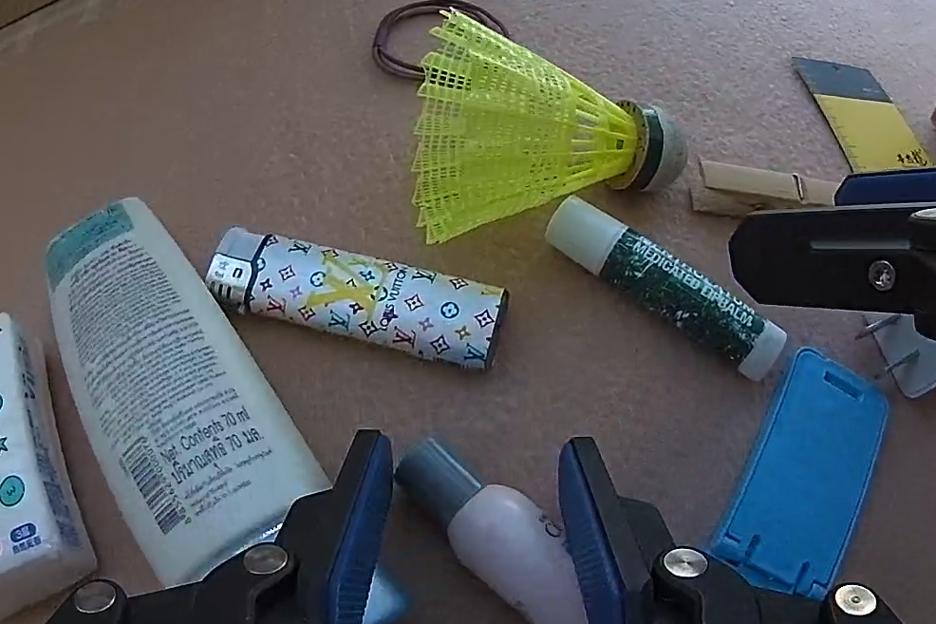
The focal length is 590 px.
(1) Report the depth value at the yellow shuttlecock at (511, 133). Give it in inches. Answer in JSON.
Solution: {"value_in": 5.1}
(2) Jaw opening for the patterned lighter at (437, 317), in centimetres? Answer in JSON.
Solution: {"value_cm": 2.2}
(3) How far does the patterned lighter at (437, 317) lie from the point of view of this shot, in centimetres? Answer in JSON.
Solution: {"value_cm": 14.3}
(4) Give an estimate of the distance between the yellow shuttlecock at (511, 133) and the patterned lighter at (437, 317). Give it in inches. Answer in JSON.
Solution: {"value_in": 1.9}
